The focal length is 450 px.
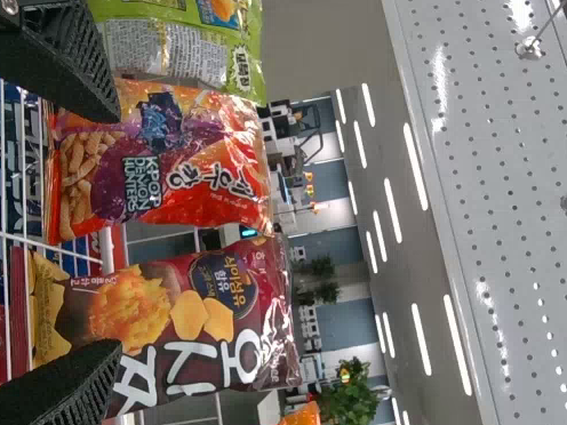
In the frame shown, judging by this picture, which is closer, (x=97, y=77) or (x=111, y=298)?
(x=97, y=77)

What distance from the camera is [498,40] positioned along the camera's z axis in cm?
49.3

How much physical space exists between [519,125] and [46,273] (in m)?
0.47

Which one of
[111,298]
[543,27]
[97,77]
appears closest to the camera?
[97,77]

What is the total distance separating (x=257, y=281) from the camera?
433mm

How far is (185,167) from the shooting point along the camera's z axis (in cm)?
42.4

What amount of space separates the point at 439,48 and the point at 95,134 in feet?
1.21

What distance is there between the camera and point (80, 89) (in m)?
0.14

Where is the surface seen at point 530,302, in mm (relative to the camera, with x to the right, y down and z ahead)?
(243, 88, 430)

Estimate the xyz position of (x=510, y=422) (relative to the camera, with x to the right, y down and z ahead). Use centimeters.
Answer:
(21.3, 19.8, 40.6)

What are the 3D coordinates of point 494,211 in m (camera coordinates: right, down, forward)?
(0.216, -0.001, 0.454)

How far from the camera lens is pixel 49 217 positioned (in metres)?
0.39

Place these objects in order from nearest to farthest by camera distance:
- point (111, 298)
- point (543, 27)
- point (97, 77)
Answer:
point (97, 77) → point (111, 298) → point (543, 27)

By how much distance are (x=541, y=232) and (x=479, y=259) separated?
7.0cm

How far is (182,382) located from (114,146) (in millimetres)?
217

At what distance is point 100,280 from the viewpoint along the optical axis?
35.8 cm

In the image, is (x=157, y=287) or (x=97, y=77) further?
(x=157, y=287)

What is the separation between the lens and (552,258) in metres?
0.44

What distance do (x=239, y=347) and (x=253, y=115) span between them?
25.9 cm

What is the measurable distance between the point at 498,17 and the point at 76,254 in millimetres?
513

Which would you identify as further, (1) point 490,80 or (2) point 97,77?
(1) point 490,80

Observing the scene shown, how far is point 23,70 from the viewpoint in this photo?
128 millimetres

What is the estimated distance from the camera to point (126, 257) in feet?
1.57
